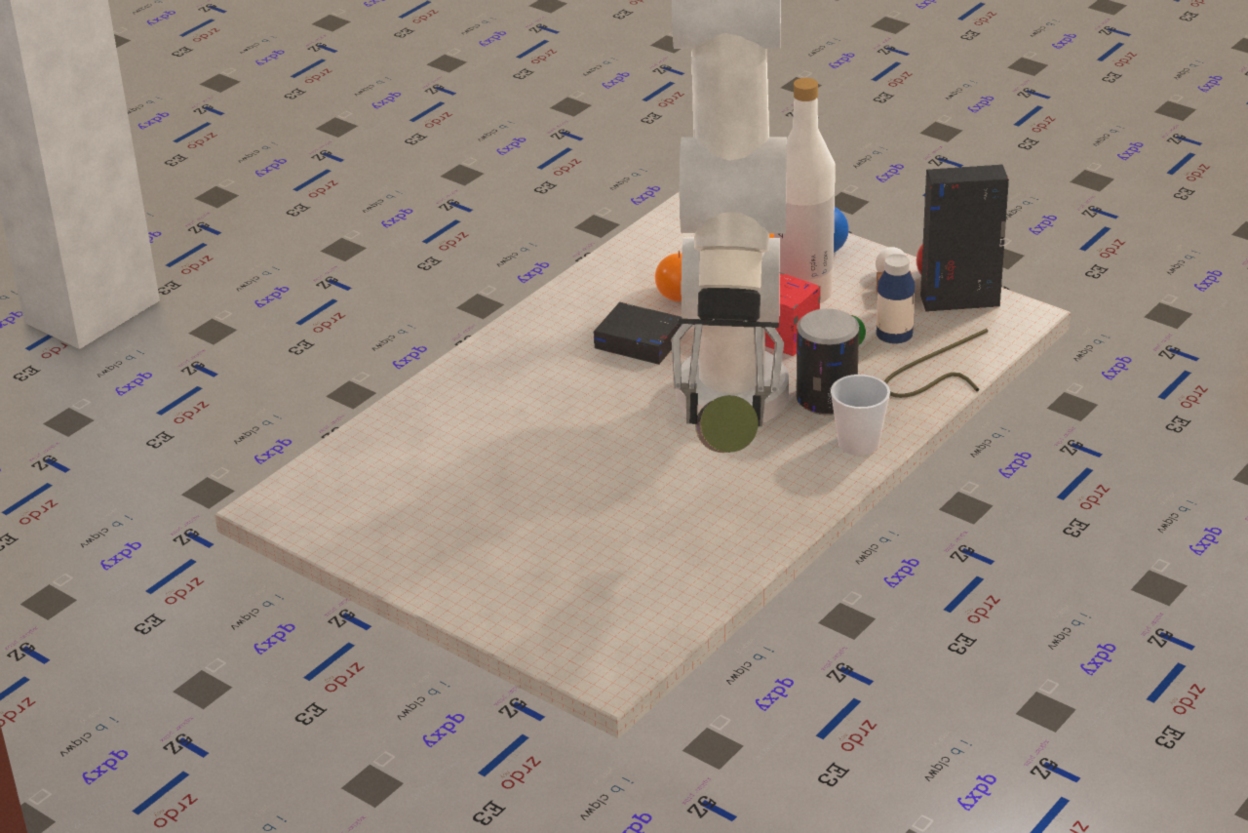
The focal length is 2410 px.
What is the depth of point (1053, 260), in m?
4.529
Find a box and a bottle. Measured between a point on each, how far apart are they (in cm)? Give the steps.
Box: at (963, 237), depth ≈ 302.0 cm
Bottle: at (726, 424), depth ≈ 251.3 cm
Difference across the image ≈ 39.5 cm
Depth difference = 302.0 - 251.3 = 50.7 cm
Straight-line distance = √(difference across the image² + depth difference²) = √(39.5² + 50.7²) = 64.3 cm
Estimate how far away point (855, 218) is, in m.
4.679
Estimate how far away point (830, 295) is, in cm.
311.6
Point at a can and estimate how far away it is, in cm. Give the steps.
Location: (824, 356)
Opposite edges: (827, 308), (827, 415)
Size in pixels = 415 - 308 = 107 px
Actual size ≈ 12.8 cm
Distance from the camera = focal length · actual size / size in pixels = 2410 · 12.8 / 107 = 288.3 cm
